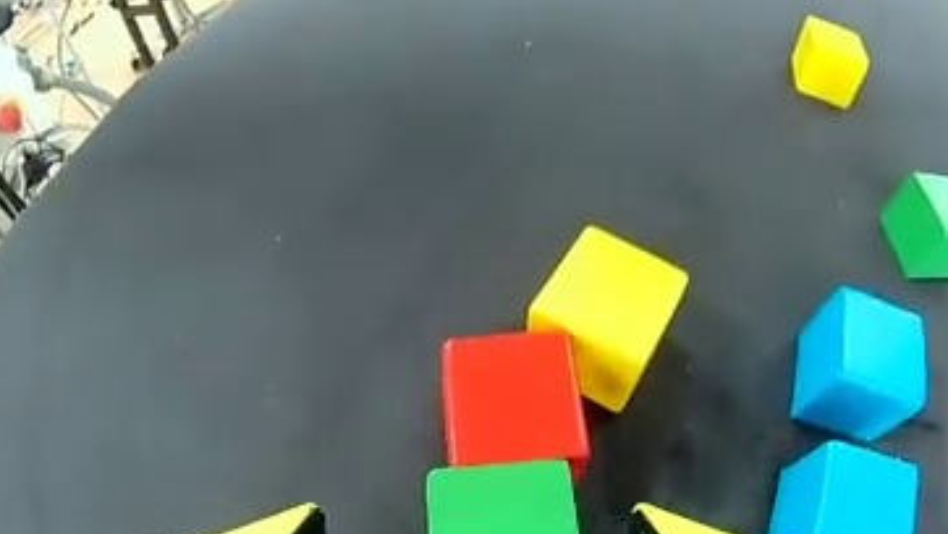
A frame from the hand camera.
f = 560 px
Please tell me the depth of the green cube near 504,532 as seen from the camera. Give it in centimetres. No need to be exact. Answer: Approximately 10 cm.
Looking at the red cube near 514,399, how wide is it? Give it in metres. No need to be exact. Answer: Approximately 0.03 m.
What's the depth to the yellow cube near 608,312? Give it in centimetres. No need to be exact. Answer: Approximately 13 cm.
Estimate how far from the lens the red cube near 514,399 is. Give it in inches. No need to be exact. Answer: Approximately 5 in.
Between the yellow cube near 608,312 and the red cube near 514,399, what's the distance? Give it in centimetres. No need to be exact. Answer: Approximately 3 cm.
